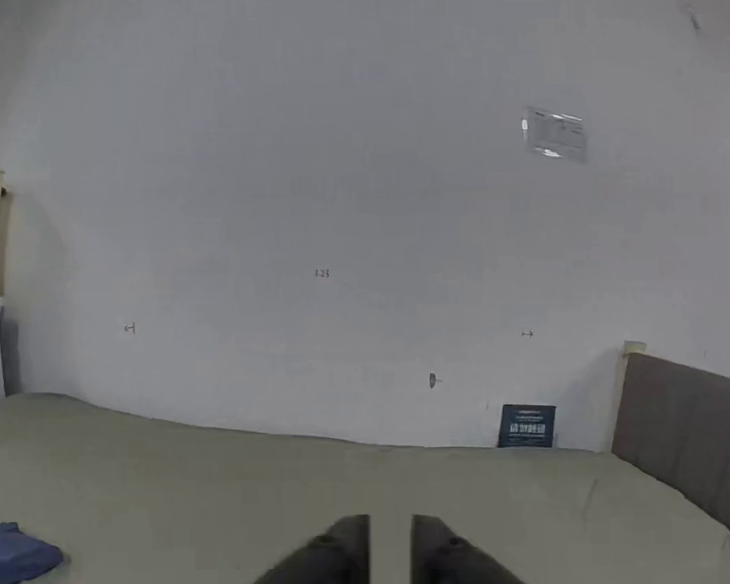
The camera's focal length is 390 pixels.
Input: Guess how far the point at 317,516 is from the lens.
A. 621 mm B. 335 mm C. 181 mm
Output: A
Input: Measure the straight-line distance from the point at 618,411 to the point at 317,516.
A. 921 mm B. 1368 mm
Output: A
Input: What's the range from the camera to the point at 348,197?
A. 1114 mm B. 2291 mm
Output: A
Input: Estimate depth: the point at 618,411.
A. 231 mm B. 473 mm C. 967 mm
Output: C
